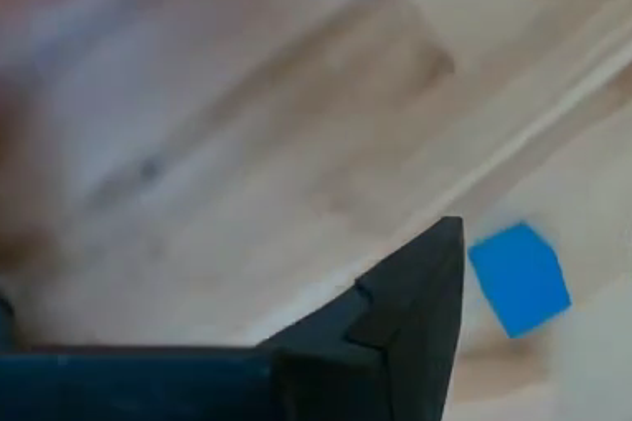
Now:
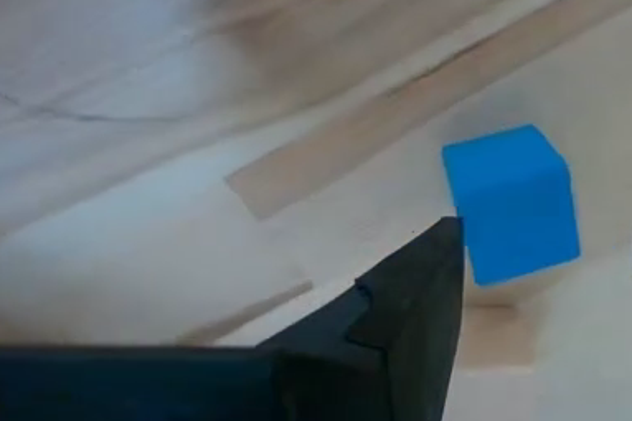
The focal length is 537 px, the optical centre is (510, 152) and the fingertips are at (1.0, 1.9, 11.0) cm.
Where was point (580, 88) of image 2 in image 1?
[551, 193]
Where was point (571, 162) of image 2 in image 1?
[554, 242]
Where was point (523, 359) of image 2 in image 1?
[541, 382]
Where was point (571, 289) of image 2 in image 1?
[569, 326]
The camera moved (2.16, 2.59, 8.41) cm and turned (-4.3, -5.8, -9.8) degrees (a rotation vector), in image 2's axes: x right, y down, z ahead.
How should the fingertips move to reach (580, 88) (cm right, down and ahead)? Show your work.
Same point in image 1: (551, 193)
Lens distortion: small
Without the rotation = (551, 193) rotated by (4.3, 5.8, 9.8) degrees = (602, 164)
Disparity in y = 164 - 88 = 76 px
Pixels from centre = 164 - 152 = 12 px
Depth = (focal length * move down - pixels from centre * move ahead) / disparity = (537 * 2.59 - 12 * 8.41) / 76 = (1390.83 - 100.92) / 76 = 1289.91 / 76 = 17.0 cm
Right of the camera = (x - centre x) * depth / focal length = (580 - 510) * 17.0 / 537 = 2.2 cm
Down from the camera = (y - centre y) * depth / focal length = (88 - 152) * 17.0 / 537 = -2.0 cm
Offset = (right, down, depth) - fingertips = (2.2, -2.0, 17.0) - (1.0, 1.9, 11.0) = (1.2, -3.9, 6.0) cm
Between the fingers? no
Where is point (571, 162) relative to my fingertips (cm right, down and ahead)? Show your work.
Same point in image 1: (554, 242)
Lens distortion: small
Without the rotation = (554, 242) rotated by (4.3, 5.8, 9.8) degrees = (596, 213)
Disparity in y = 213 - 162 = 51 px
Pixels from centre = 213 - 152 = 61 px
Depth = (focal length * move down - pixels from centre * move ahead) / disparity = (537 * 2.59 - 61 * 8.41) / 51 = (1390.83 - 513.01) / 51 = 877.82 / 51 = 17.2 cm
Right of the camera = (x - centre x) * depth / focal length = (571 - 510) * 17.2 / 537 = 2.0 cm
Down from the camera = (y - centre y) * depth / focal length = (162 - 152) * 17.2 / 537 = 0.3 cm
Offset = (right, down, depth) - fingertips = (2.0, 0.3, 17.2) - (1.0, 1.9, 11.0) = (1.0, -1.6, 6.2) cm
Between the fingers? no
